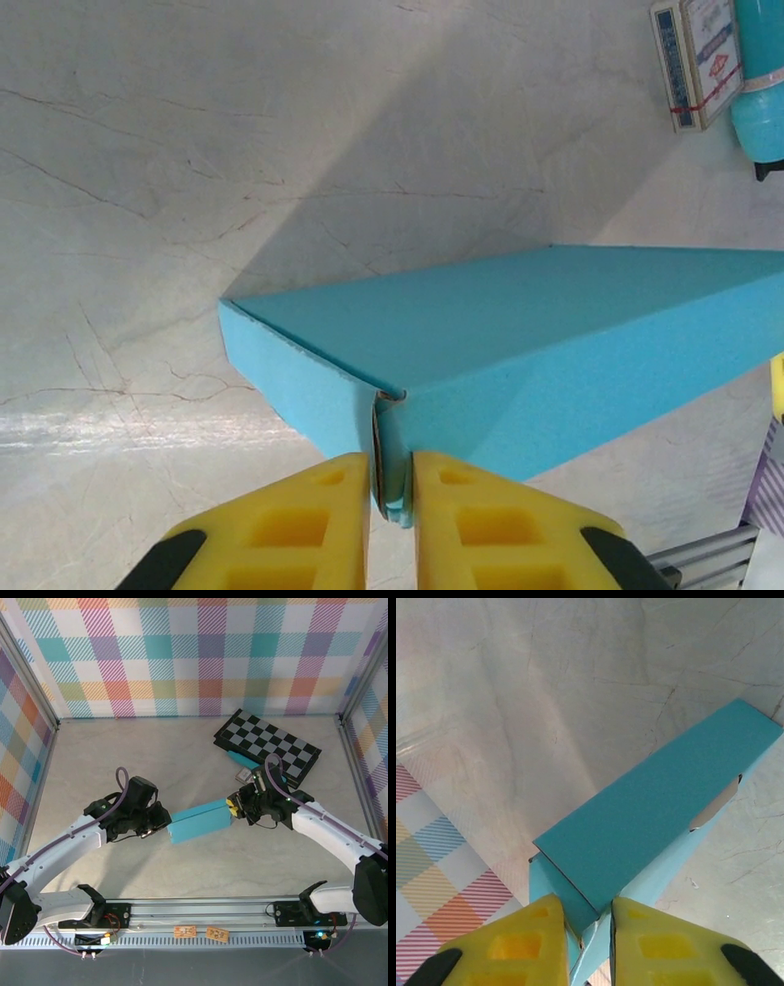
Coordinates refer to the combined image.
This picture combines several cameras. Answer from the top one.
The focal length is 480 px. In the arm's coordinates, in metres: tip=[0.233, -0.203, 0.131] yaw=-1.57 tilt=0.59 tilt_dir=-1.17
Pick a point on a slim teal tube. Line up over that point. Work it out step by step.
Slim teal tube: pixel (762, 75)
Spot straight below the gripper: (327, 420)
Error right in the picture ≈ 0.338 m
Error up in the picture ≈ 0.121 m
Picture right, in the arm's axes = (cos(yaw), sin(yaw)) = (cos(-1.57), sin(-1.57)) = (0.001, -1.000)
Picture up, in the arm's axes = (-sin(yaw), cos(yaw)) = (1.000, 0.001)
Move = error right × picture right + error up × picture up = 0.338 × (0.001, -1.000) + 0.121 × (1.000, 0.001) = (0.121, -0.338) m
Goal = tip + move = (0.233, -0.203) + (0.121, -0.338) = (0.354, -0.541) m
Distance to move = √(0.121² + (-0.338)²) = 0.359 m
Lined up before moving (within 0.02 m)? 0.359 ≥ 0.02, so no
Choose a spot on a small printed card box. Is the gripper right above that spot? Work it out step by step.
Small printed card box: pixel (695, 61)
Spot straight below the gripper: (327, 420)
Error right in the picture ≈ 0.282 m
Error up in the picture ≈ 0.124 m
Picture right, in the arm's axes = (cos(yaw), sin(yaw)) = (cos(-1.57), sin(-1.57)) = (0.001, -1.000)
Picture up, in the arm's axes = (-sin(yaw), cos(yaw)) = (1.000, 0.001)
Move = error right × picture right + error up × picture up = 0.282 × (0.001, -1.000) + 0.124 × (1.000, 0.001) = (0.124, -0.282) m
Goal = tip + move = (0.233, -0.203) + (0.124, -0.282) = (0.357, -0.485) m
Distance to move = √(0.124² + (-0.282)²) = 0.308 m
Lined up (within 0.02 m)? 0.308 ≥ 0.02, so no
